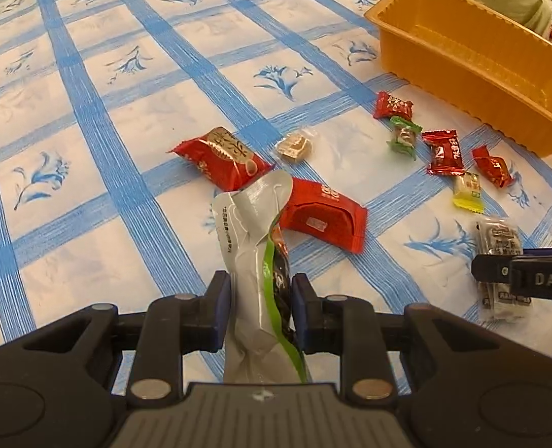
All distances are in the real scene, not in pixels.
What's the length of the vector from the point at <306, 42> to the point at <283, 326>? ~35.9 cm
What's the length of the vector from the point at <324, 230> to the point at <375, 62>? ~23.8 cm
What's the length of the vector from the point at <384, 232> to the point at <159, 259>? ~15.9 cm
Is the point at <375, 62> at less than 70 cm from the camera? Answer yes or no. yes
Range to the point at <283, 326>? ~12.5 cm
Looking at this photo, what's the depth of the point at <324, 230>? ~25.4 cm
